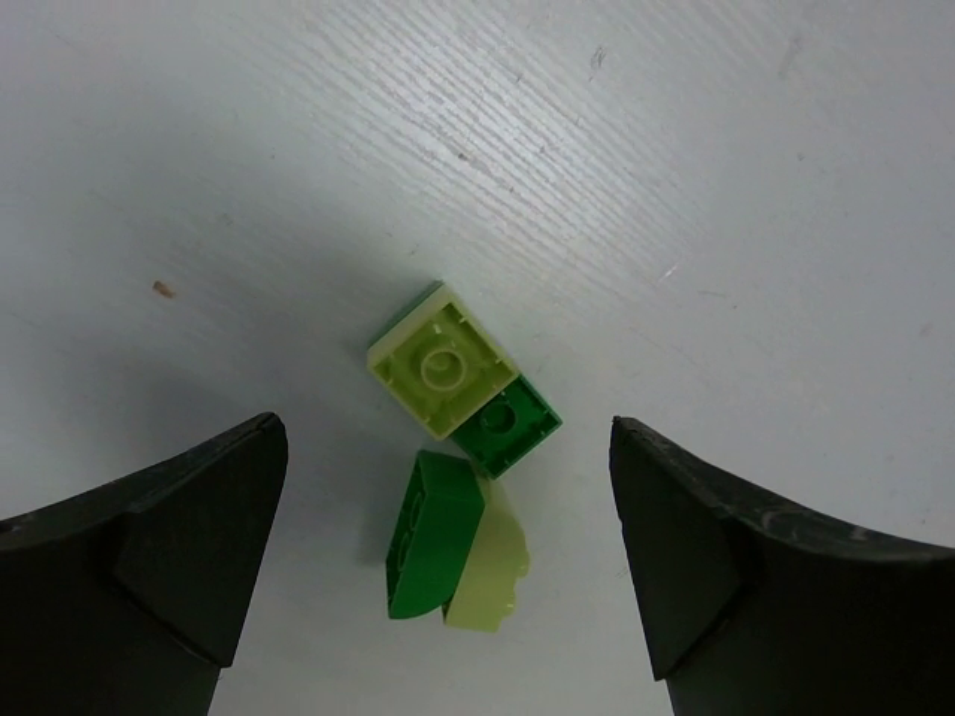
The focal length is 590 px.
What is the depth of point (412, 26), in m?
0.17
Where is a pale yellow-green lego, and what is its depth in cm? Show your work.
Position in the image: (499, 560)
Edge pixels: (475, 630), (509, 504)
Size in the image = sqrt((509 - 475)^2 + (630 - 504)^2) = 131 px
Real size ≈ 4.4 cm
Distance from the camera = focal length * real size / size in the image = 590 * 4.4 / 131 = 19.8 cm
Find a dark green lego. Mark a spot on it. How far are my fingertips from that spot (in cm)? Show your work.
Where the fingertips would meet: pixel (445, 429), depth ≈ 14.9 cm
Dark green lego: pixel (442, 507), depth ≈ 18.0 cm
Forward = object depth - fingertip depth = 18.0 - 14.9 = 3.1 cm
Right of the fingertips ≈ -0.2 cm
Down from the fingertips ≈ 2.8 cm
Total distance = sqrt(forward^2 + right^2 + down^2) = sqrt(3.1^2 + (-0.2)^2 + 2.8^2) = 4.2 cm
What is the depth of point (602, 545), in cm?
23.3
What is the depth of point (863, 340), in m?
0.22
